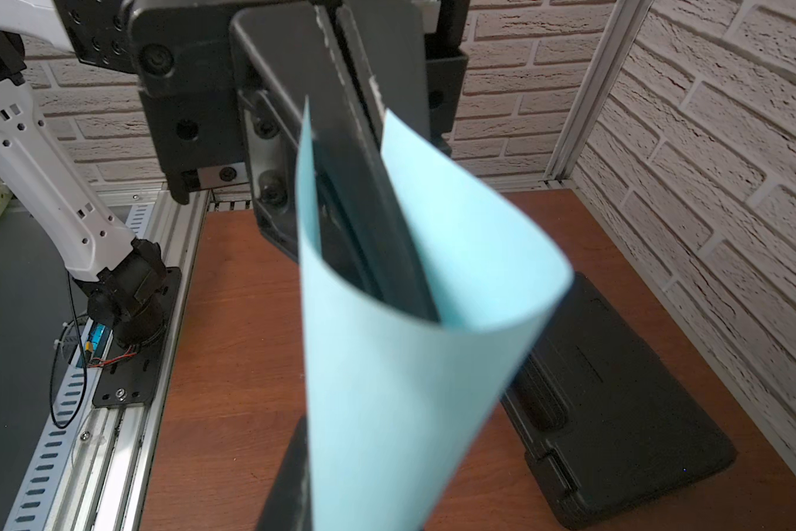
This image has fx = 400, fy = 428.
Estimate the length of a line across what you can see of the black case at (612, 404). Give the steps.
True size ≈ 19.2 cm
Edge pixels: (532, 473), (661, 362)
Size in the image = √((661 - 532)² + (473 - 362)²) = 170 px
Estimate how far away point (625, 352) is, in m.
0.457
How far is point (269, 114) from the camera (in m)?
0.108
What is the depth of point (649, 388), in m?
0.428
